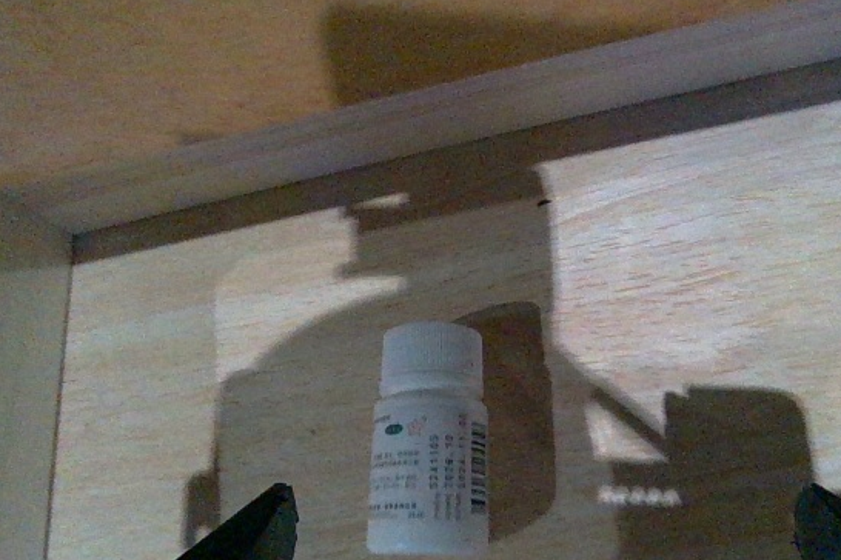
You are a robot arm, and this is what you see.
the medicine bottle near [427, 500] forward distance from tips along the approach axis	35 millimetres
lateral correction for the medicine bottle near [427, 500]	left
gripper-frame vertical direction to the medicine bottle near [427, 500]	down
